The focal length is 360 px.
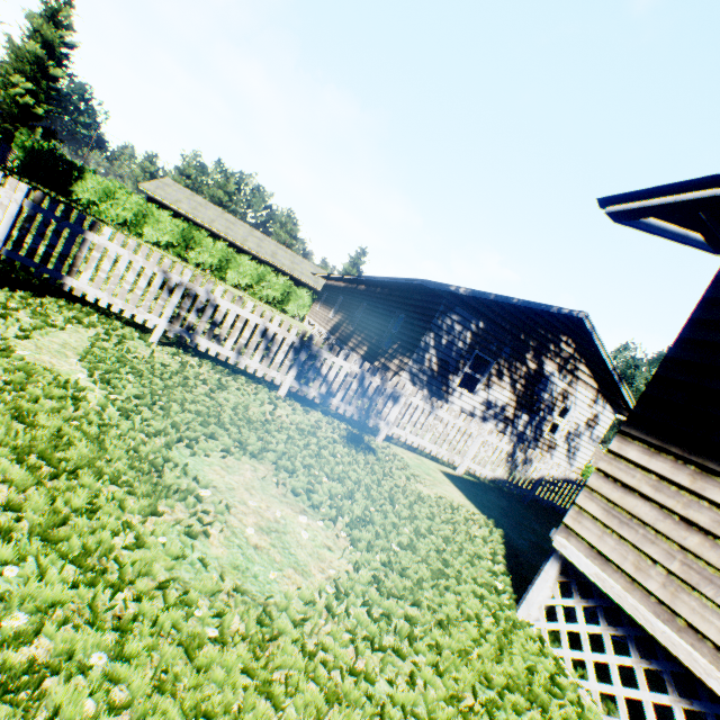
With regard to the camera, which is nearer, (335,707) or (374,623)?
(335,707)

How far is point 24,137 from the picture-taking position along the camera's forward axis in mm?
24719

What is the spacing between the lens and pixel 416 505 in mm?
5422

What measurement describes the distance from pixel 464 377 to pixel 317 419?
1973 cm

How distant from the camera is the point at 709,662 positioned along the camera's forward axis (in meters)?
2.71

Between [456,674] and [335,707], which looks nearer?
[335,707]

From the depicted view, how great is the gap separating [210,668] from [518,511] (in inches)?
327

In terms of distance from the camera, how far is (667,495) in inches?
132

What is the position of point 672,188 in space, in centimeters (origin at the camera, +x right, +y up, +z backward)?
(279, 153, -321)

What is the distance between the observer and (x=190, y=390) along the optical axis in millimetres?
5023

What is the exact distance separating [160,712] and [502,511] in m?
7.61

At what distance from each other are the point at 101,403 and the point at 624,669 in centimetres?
642

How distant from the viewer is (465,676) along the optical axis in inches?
108

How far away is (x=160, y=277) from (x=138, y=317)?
0.80m

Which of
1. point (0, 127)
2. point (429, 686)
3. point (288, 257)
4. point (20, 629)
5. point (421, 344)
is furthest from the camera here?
point (288, 257)

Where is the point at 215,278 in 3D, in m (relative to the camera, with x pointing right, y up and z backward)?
(-11.10, 6.26, -27.64)

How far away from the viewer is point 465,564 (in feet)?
14.8

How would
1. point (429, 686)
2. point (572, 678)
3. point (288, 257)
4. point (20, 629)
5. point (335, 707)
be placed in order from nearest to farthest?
point (20, 629)
point (335, 707)
point (429, 686)
point (572, 678)
point (288, 257)

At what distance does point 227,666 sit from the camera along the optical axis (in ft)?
6.36

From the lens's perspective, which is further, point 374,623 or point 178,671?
point 374,623

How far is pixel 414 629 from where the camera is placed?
9.87 ft

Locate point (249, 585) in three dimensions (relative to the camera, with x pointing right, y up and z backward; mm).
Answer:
(-781, -1590, -2537)

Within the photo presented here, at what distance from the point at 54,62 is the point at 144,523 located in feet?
124
